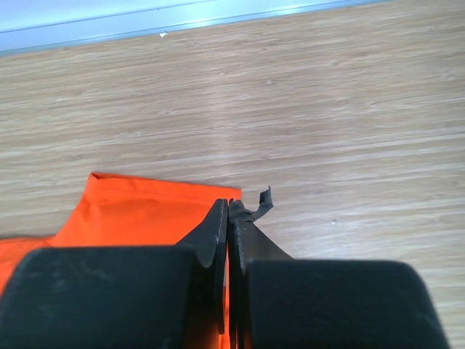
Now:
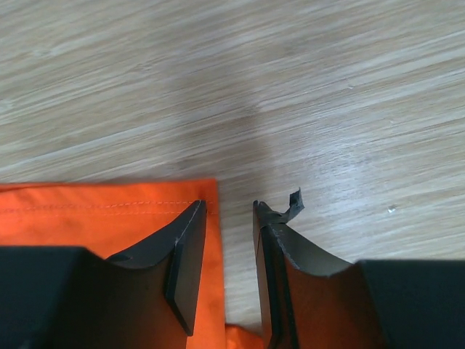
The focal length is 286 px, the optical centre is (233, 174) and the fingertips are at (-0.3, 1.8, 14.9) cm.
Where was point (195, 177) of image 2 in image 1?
[229, 187]
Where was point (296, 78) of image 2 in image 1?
[289, 145]
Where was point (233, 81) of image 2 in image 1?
[257, 142]
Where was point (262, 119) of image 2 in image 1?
[269, 162]
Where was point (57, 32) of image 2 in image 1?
[175, 105]
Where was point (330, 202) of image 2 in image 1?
[299, 212]
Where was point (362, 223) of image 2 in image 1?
[316, 228]
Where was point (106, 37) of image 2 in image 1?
[199, 111]
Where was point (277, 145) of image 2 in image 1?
[274, 177]
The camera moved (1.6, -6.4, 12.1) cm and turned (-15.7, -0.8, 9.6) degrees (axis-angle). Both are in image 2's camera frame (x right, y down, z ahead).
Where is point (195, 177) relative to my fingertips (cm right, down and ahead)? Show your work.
Match in image 1: (229, 187)
Lens distortion: small
With the camera's turn undone = (229, 187) rotated by (15.7, 0.8, -9.6) degrees = (229, 108)
Disparity in y = 108 - 177 = -69 px
Pixels from centre = 108 - 174 = -66 px
Depth = (focal length * move down - pixels from centre * move ahead) / disparity = (286 * (-6.4) - (-66) * 12.1) / (-69) = (-1830.4 - (-798.6)) / (-69) = -1031.8 / (-69) = 15.0 cm
Right of the camera = (x - centre x) * depth / focal length = (195 - 233) * 15.0 / 286 = -2.0 cm
Down from the camera = (y - centre y) * depth / focal length = (177 - 174) * 15.0 / 286 = 0.2 cm
From the fingertips = (right, down, depth) - fingertips = (-2.0, 0.2, 15.0) - (-0.3, 1.8, 14.9) = (-1.7, -1.6, 0.1) cm
Would closing now pinch that exact spot? maybe
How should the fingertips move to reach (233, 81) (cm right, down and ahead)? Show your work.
Match in image 1: (257, 142)
Lens distortion: small
With the camera's turn undone = (257, 142) rotated by (15.7, 0.8, -9.6) degrees = (250, 54)
Disparity in y = 54 - 81 = -27 px
Pixels from centre = 54 - 174 = -120 px
Depth = (focal length * move down - pixels from centre * move ahead) / disparity = (286 * (-6.4) - (-120) * 12.1) / (-27) = (-1830.4 - (-1452)) / (-27) = -378.4 / (-27) = 14.0 cm
Right of the camera = (x - centre x) * depth / focal length = (233 - 233) * 14.0 / 286 = 0.0 cm
Down from the camera = (y - centre y) * depth / focal length = (81 - 174) * 14.0 / 286 = -4.6 cm
From the fingertips = (right, down, depth) - fingertips = (0.0, -4.6, 14.0) - (-0.3, 1.8, 14.9) = (0.3, -6.4, -0.9) cm
Would closing now pinch that exact spot? no
